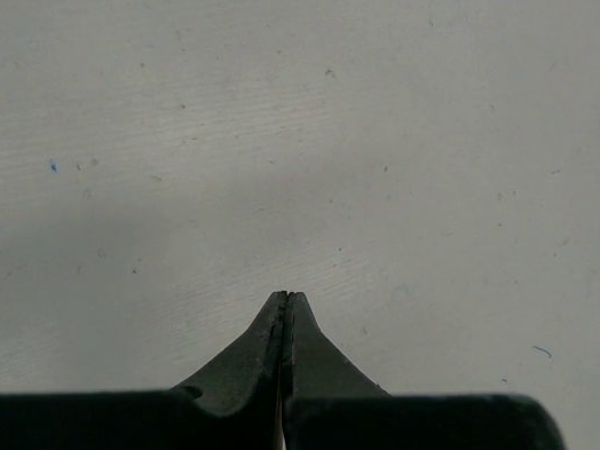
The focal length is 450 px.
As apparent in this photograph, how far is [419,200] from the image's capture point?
29.7 cm

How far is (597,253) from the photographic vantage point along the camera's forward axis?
372mm

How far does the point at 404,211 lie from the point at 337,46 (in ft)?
0.368

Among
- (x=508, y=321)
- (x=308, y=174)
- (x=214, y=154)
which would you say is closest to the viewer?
(x=214, y=154)

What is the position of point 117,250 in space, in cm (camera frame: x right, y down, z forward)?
(-9.3, 1.3, 22.9)

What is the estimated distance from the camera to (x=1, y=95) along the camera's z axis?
0.207m

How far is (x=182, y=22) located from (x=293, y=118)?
77mm

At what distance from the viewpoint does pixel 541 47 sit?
1.088 ft

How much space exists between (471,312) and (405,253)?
7.5cm

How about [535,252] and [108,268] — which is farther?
[535,252]

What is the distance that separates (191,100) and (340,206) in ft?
0.348

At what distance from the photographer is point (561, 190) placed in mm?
350

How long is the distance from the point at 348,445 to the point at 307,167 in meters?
0.239

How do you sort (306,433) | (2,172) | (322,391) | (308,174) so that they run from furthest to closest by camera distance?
(308,174)
(2,172)
(322,391)
(306,433)

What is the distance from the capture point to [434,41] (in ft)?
0.965

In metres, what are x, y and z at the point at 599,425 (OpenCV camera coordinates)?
(0.268, 0.180, 0.388)

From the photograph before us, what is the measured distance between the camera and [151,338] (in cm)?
23.8

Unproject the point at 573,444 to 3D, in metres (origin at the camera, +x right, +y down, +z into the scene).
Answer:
(0.237, 0.191, 0.376)

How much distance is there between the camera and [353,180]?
0.277m

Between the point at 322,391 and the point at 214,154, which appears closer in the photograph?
the point at 322,391

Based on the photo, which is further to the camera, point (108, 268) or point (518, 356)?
point (518, 356)

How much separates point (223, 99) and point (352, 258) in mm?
122

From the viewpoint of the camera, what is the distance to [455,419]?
3.2 centimetres
